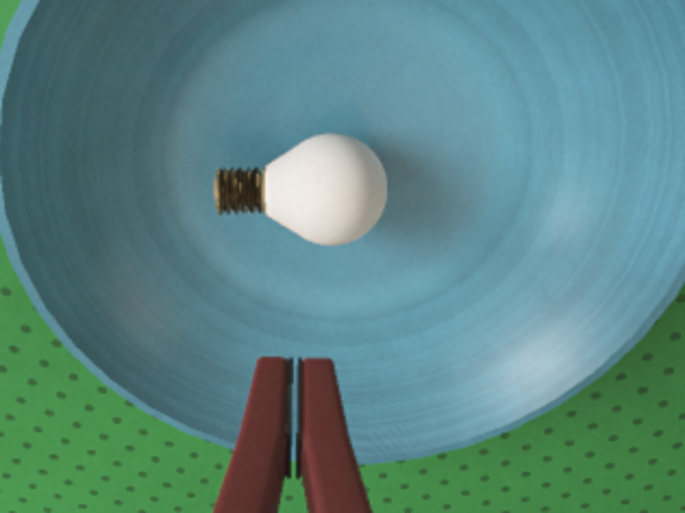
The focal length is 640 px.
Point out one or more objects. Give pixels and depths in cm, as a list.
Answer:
- bowl [407,42]: 17.5 cm
- bulb [312,190]: 16.6 cm

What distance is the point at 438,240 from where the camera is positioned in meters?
0.21

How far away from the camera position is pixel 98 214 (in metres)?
0.18

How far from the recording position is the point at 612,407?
0.26 metres

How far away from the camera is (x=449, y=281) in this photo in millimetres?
218

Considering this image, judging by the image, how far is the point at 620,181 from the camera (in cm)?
18.4

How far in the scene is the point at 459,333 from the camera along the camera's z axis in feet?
0.72

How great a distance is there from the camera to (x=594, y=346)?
19.9 centimetres

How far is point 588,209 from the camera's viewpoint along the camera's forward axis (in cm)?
19.3
